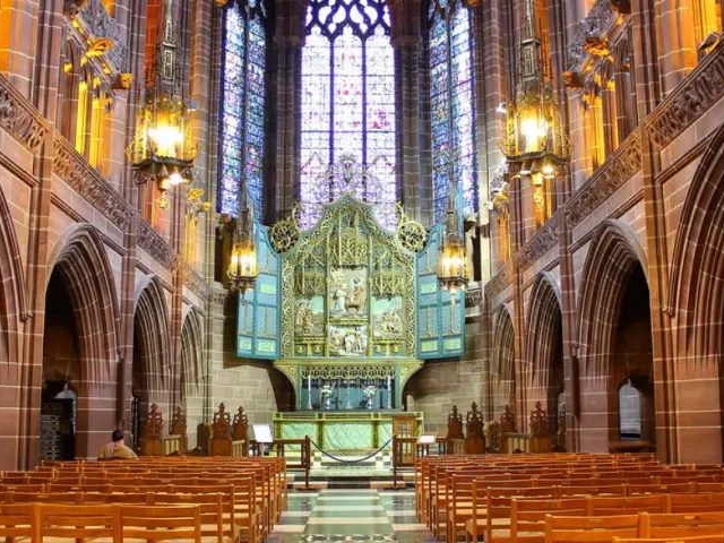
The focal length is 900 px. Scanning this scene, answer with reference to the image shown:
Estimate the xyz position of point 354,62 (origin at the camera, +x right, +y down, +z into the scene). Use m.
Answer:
(-0.31, -8.87, 38.19)

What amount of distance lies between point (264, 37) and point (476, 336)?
15.6 meters

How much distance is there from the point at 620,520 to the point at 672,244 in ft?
32.1

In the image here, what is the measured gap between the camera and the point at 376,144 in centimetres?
3745

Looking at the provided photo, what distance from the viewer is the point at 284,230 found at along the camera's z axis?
32.4 metres

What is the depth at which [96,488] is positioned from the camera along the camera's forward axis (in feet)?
28.6

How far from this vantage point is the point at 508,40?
28692 millimetres

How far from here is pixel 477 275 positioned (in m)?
32.6

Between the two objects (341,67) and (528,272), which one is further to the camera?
(341,67)

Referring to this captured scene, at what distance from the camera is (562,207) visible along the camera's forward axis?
69.2 feet

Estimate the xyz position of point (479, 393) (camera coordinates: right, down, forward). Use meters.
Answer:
(4.03, 4.18, 30.97)

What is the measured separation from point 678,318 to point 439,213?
69.6 feet

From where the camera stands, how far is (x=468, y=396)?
1240 inches

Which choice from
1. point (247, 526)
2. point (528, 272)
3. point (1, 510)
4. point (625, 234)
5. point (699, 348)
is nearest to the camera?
point (1, 510)

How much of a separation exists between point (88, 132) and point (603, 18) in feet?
37.6

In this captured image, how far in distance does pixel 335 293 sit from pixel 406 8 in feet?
43.7

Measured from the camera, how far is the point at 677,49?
15082 millimetres

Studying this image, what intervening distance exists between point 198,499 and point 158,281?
55.8 feet

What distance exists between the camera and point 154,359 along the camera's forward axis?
24.3 meters

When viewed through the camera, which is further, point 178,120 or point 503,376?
point 503,376

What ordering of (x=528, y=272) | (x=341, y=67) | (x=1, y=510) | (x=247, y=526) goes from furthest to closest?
(x=341, y=67) → (x=528, y=272) → (x=247, y=526) → (x=1, y=510)

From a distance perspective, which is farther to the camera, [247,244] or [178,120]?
[247,244]

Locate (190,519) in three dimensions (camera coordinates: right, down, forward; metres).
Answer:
(-1.27, 1.84, 6.65)
